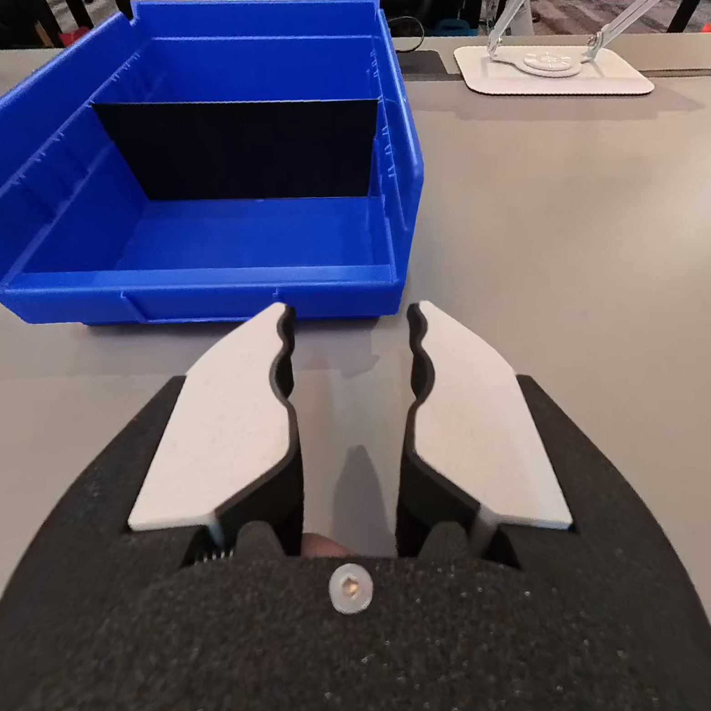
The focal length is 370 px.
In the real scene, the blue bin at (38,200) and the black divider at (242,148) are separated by 131 mm, point to point.
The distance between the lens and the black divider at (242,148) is 263 mm.
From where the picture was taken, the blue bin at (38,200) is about 200 mm away.
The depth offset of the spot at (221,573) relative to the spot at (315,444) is -136 mm.
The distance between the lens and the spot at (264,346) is 101 mm.
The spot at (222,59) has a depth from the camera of 325 mm.
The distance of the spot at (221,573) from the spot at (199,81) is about 431 mm.
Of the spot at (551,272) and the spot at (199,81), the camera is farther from the spot at (199,81).
